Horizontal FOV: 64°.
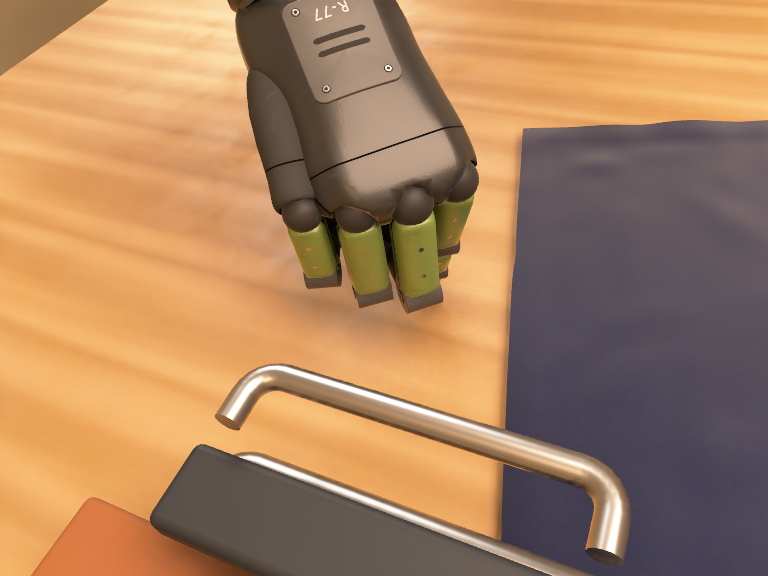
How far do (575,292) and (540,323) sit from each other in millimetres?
27

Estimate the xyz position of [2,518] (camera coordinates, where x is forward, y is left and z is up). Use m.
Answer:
(0.269, 0.166, -0.100)

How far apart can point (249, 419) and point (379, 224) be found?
119mm

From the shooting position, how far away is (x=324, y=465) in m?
0.266

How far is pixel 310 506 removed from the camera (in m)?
0.157

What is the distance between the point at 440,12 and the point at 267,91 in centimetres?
35.3

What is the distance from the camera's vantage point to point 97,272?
14.48 inches

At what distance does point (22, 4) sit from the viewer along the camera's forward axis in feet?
5.559

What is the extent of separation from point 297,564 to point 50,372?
0.232 metres

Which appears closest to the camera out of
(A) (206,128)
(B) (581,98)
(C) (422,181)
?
(C) (422,181)

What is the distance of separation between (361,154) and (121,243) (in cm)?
22.6

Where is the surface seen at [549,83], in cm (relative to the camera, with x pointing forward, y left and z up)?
(43.6, -11.7, 14.4)

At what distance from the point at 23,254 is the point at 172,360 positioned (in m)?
0.151

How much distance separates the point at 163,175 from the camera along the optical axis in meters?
0.425

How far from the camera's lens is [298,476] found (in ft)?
0.599

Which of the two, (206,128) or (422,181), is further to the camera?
(206,128)

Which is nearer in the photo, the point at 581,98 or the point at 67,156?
the point at 581,98

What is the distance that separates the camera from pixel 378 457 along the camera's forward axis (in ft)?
0.868

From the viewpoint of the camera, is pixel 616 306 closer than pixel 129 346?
Yes

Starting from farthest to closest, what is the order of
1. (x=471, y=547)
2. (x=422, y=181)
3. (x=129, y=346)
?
1. (x=129, y=346)
2. (x=422, y=181)
3. (x=471, y=547)

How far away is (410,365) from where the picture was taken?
29.4 cm

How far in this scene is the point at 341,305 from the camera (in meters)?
0.325

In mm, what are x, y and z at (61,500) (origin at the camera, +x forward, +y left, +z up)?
(271, 142, -93)
